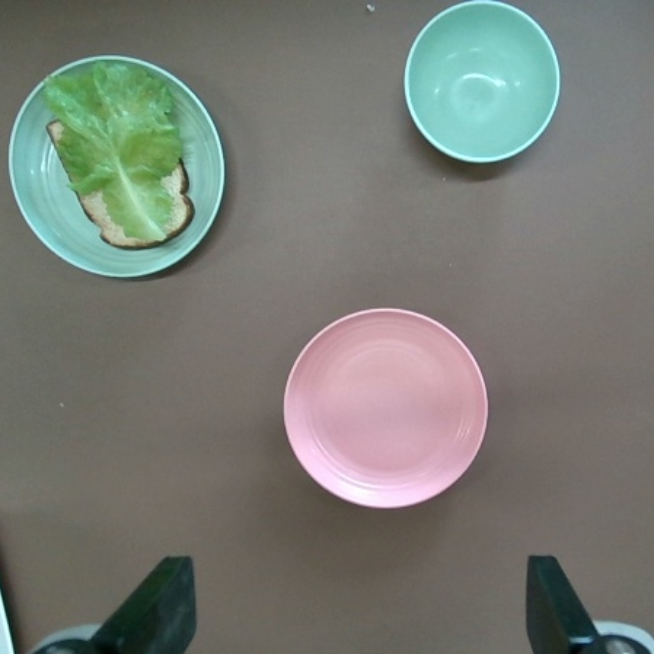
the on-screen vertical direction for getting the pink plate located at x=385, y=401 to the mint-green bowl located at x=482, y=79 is up
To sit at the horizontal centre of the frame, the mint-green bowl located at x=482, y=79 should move left.
